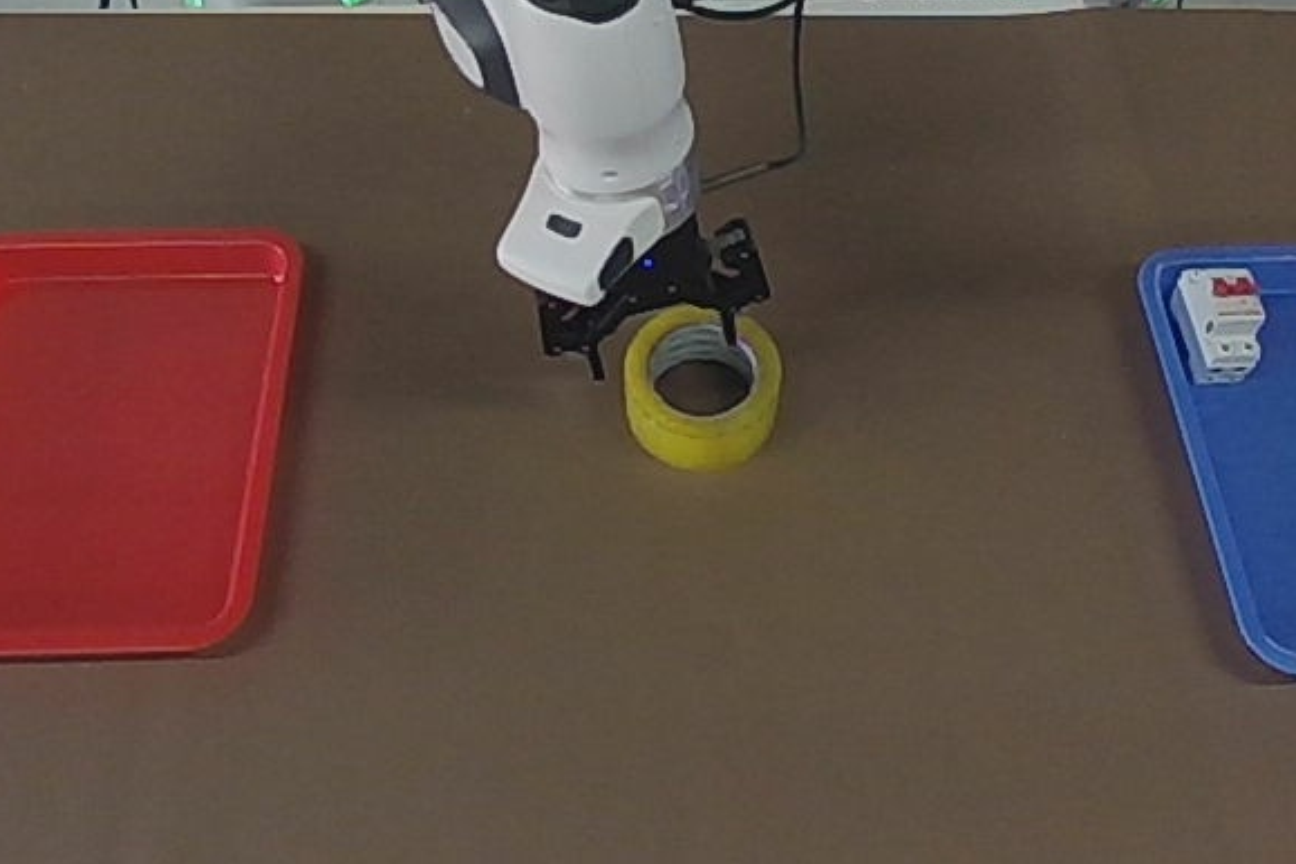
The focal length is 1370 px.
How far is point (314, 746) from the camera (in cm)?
85.9
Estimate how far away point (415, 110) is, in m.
1.173
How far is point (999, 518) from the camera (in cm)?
96.2
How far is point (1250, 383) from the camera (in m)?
1.016
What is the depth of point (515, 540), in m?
0.943
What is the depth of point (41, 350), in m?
1.021
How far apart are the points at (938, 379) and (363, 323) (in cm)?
43.6
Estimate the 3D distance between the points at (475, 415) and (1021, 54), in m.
0.586
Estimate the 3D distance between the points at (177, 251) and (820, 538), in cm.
53.4
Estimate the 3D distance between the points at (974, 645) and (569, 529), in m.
0.282
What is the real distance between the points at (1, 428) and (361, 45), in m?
0.439
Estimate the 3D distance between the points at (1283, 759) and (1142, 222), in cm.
42.6
